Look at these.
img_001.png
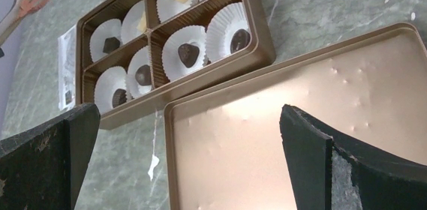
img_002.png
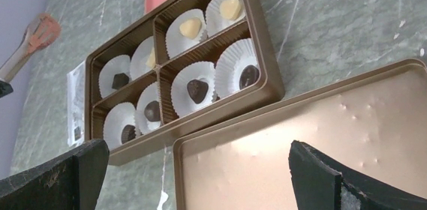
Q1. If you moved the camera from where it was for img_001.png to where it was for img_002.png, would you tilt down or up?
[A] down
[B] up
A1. B

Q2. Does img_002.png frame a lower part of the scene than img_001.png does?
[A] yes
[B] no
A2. B

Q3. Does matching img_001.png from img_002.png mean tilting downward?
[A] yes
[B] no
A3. A

